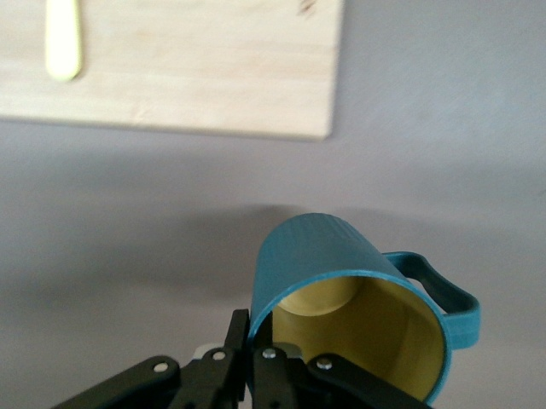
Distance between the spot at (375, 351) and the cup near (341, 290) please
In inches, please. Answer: 2 in
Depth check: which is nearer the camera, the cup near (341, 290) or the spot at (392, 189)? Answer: the cup near (341, 290)
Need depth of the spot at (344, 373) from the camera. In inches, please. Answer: 4 in
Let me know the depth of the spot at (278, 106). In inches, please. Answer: 10 in
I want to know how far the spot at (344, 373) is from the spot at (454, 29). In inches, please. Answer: 10 in
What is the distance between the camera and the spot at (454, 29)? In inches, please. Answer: 10 in
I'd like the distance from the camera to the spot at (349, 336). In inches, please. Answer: 8 in
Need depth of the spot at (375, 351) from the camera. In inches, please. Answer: 7 in
